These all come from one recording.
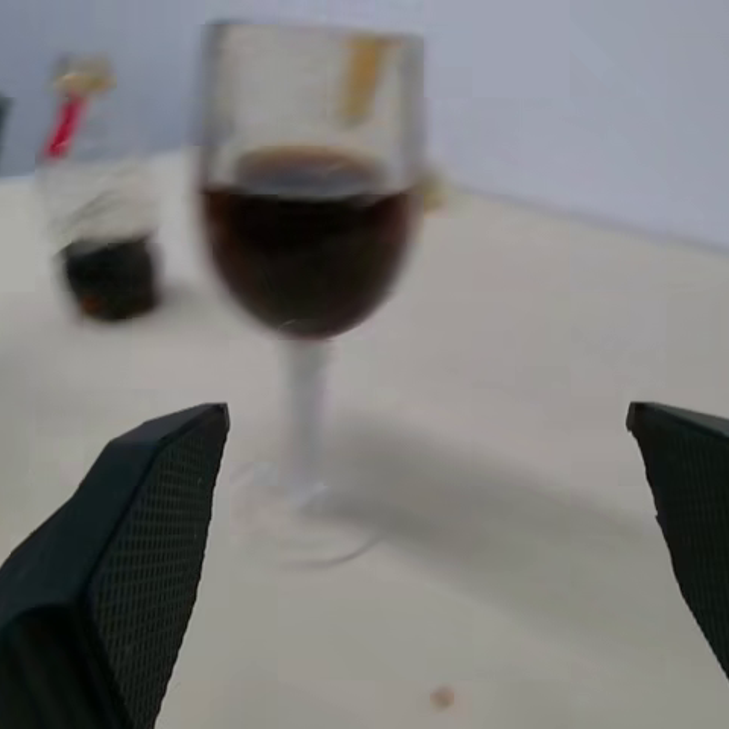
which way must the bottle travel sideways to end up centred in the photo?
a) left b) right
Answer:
b) right
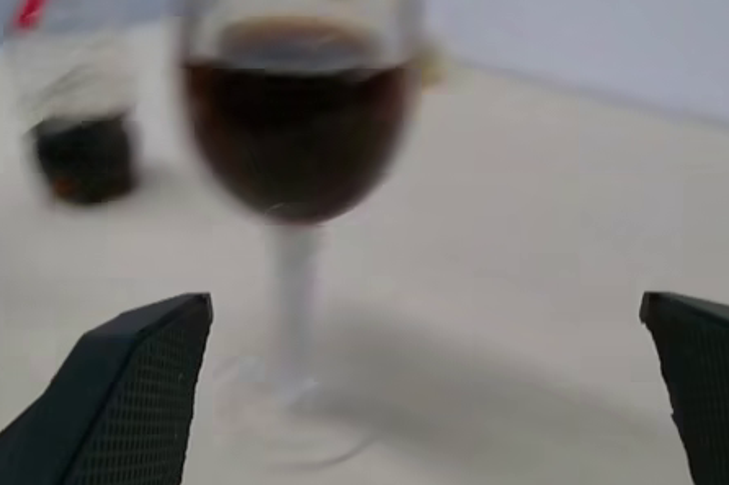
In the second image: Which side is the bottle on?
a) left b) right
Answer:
a) left
